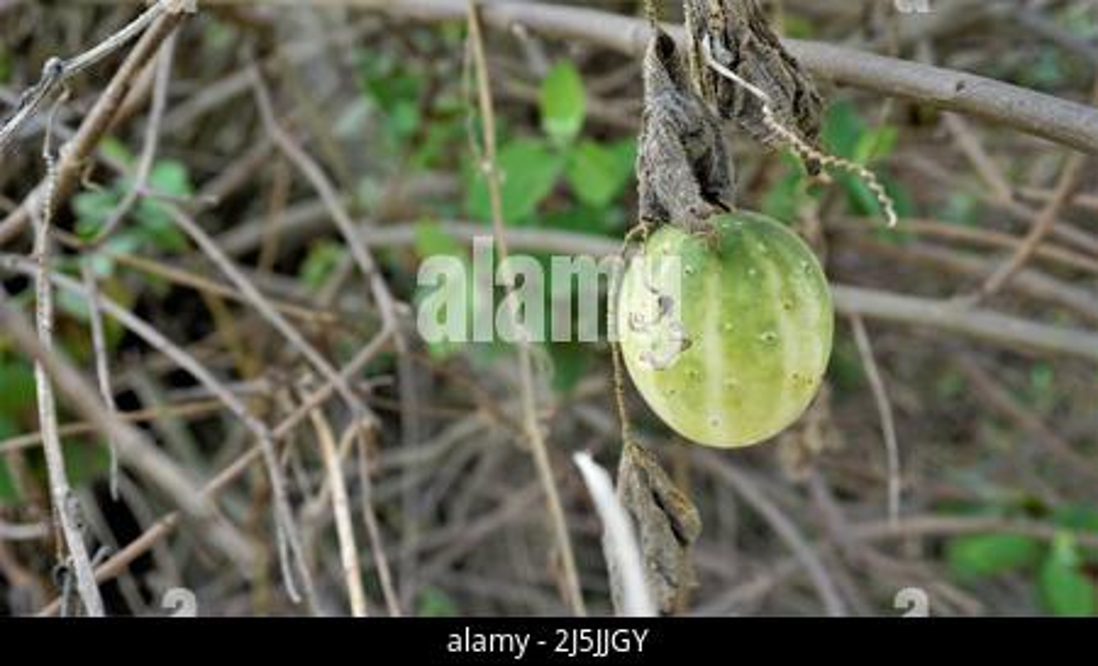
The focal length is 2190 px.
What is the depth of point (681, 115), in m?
0.412
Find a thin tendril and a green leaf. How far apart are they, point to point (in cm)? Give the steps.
Thin tendril: at (613, 328), depth ≈ 42.5 cm
Green leaf: at (991, 555), depth ≈ 75.5 cm
Difference in the image plane ≈ 16.0 cm
Depth difference = 75.5 − 42.5 = 33.0 cm
Straight-line distance = √(difference in the image plane² + depth difference²) = √(16.0² + 33.0²) = 36.7 cm
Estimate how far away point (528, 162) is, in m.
0.669
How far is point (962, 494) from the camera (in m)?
0.847
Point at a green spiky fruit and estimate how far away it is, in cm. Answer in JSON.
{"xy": [725, 328], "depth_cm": 41.0}
